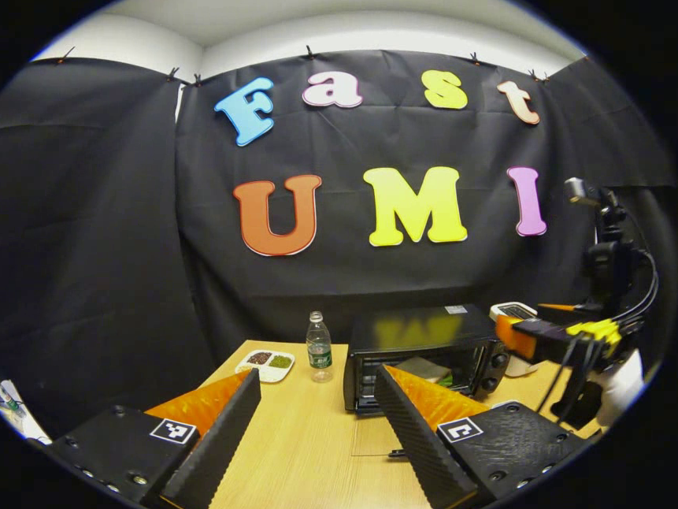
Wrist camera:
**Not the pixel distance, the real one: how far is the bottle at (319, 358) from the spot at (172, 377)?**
Roughly 60.1 cm.

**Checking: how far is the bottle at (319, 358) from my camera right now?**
Roughly 55.4 cm.

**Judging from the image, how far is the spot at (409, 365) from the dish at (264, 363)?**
Roughly 38.2 cm.

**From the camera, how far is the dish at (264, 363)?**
Roughly 60.0 cm.

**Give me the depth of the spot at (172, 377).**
Roughly 65.2 cm.

